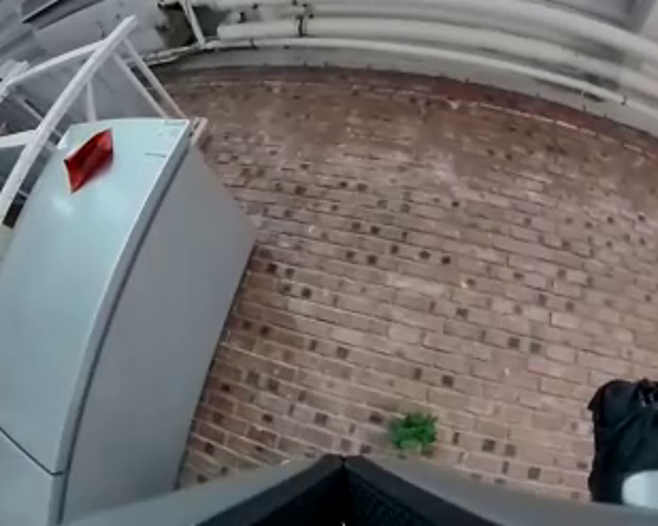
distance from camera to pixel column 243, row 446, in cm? approx. 98.4cm
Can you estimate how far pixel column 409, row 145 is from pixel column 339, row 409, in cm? approx. 109.1cm
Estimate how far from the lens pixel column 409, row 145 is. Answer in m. approx. 1.330m
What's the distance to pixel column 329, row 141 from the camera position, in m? approx. 1.409m
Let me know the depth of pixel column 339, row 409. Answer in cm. approx. 98.5cm
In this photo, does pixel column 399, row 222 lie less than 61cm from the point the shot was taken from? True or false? false
